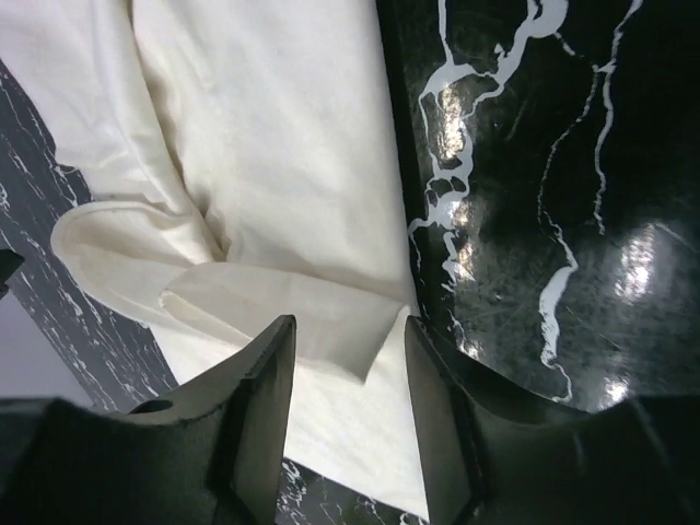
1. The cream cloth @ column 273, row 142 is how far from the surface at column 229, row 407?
5.2 inches
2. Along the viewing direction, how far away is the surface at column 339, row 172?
6.7 inches
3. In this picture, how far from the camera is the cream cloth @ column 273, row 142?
7.1 inches
